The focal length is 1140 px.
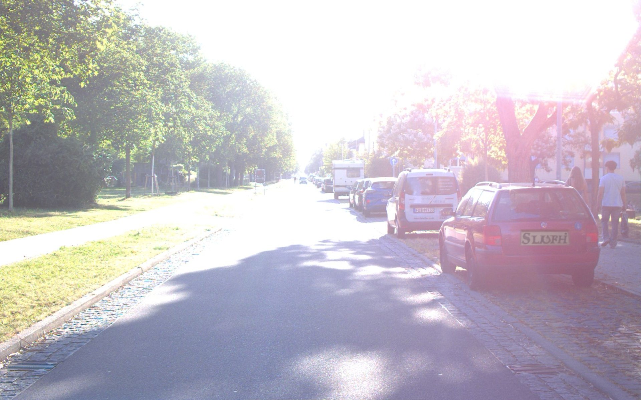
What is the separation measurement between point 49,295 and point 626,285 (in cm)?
788

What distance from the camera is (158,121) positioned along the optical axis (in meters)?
45.2

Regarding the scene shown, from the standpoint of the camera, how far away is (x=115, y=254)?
823 inches

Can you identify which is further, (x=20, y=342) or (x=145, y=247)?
(x=145, y=247)

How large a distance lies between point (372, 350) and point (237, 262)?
1058 cm

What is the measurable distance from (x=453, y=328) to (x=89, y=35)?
13634 mm

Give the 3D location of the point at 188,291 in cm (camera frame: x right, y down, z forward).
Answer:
(-179, 130, 1574)

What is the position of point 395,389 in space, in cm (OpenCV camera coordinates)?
(58, 145, 861)

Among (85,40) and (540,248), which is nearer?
(540,248)

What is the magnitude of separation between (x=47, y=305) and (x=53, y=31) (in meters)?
11.6

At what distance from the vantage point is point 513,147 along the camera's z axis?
5466cm

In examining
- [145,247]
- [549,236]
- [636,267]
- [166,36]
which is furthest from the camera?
[166,36]

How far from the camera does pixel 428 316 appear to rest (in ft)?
43.6

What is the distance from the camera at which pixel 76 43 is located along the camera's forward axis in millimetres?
23860

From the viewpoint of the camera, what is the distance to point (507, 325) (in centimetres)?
1266

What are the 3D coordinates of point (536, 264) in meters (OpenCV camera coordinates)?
(2.86, 0.89, 15.01)

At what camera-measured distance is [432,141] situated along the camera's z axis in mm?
61834

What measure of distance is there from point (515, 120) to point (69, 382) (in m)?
38.4

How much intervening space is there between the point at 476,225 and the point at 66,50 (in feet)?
38.0

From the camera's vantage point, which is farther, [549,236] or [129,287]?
[129,287]

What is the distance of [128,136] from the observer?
155 feet

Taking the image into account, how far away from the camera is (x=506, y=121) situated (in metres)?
53.3

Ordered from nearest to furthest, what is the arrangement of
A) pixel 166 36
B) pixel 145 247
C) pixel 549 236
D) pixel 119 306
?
1. pixel 119 306
2. pixel 549 236
3. pixel 145 247
4. pixel 166 36
